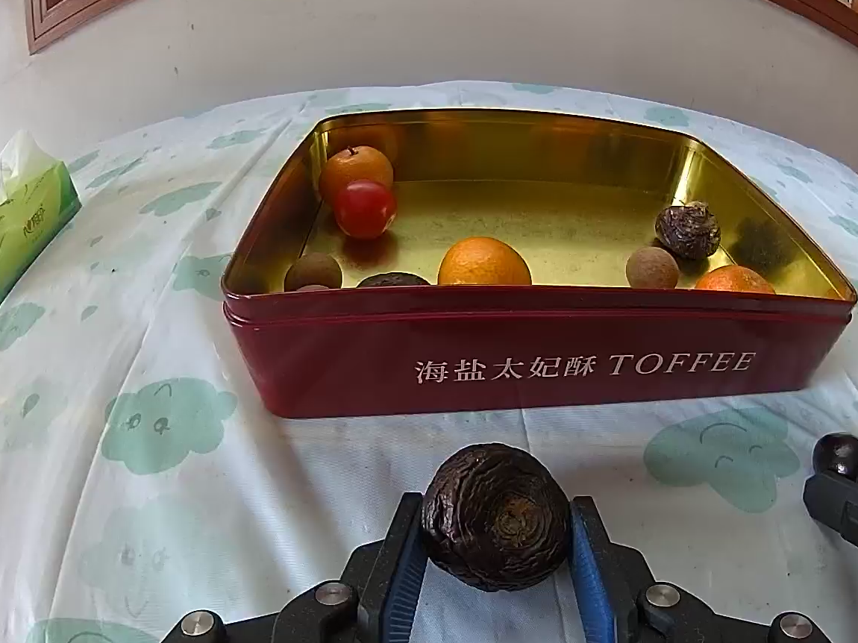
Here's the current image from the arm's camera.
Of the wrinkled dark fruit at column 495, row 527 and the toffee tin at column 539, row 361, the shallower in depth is the wrinkled dark fruit.
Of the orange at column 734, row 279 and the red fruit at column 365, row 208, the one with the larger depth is the red fruit.
